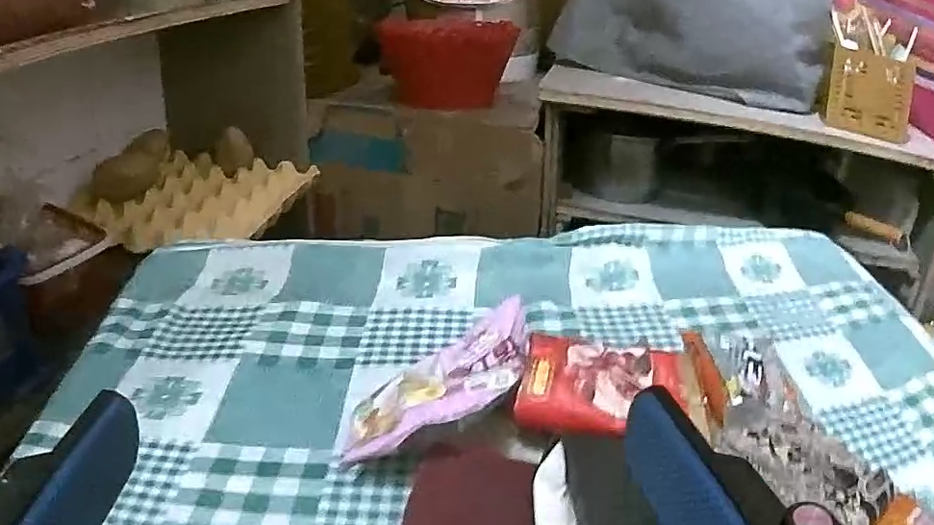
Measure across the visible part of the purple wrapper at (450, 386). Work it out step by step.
Real size ≈ 11.9 cm
Edges: (344, 463), (529, 331)
Size in the image = √((529 − 344)² + (463 − 331)²) = 227 px
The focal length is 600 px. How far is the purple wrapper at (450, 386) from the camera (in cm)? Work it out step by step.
Distance = focal length × real size / size in the image = 600 × 11.9 / 227 = 31.5 cm
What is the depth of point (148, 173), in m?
0.80
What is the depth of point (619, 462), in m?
0.23
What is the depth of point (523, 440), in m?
0.29
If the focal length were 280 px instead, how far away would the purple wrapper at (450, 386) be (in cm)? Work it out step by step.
Distance = focal length × real size / size in the image = 280 × 11.9 / 227 = 14.7 cm
